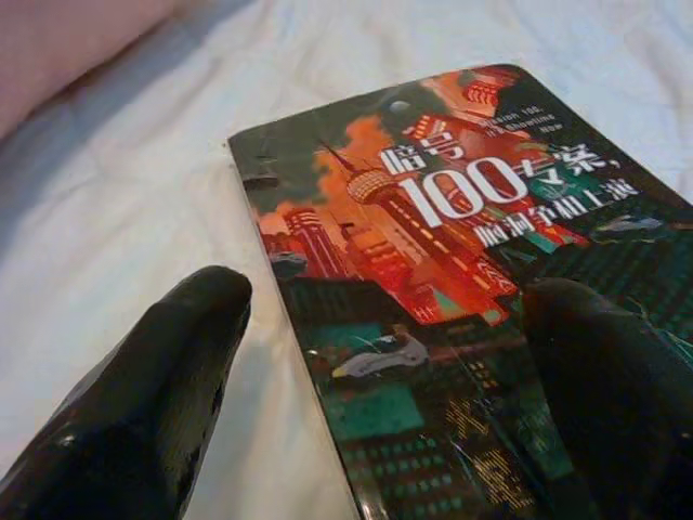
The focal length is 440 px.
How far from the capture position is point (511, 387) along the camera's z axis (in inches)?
4.34

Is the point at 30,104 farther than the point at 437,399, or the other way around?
the point at 30,104

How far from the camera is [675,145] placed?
7.36 inches

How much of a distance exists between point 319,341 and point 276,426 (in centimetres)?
2.4

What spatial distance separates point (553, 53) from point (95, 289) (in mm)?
261

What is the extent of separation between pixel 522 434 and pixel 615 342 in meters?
0.04

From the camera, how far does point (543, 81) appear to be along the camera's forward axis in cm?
23.1

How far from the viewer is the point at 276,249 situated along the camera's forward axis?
5.66 inches

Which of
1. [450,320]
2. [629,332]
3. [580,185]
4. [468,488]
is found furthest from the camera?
[580,185]

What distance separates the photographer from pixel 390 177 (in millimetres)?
164

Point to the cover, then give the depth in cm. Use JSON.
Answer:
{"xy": [455, 248], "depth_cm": 14.0}

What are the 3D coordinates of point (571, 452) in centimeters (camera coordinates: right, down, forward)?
(4.0, 3.5, 8.2)

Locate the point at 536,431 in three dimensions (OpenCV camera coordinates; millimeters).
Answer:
(43, 39, 103)

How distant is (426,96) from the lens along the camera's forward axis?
7.77 inches

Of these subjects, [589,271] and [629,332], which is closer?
[629,332]

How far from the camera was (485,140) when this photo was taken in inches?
6.91

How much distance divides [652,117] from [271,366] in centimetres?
20.3

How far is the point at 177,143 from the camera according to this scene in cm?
20.4
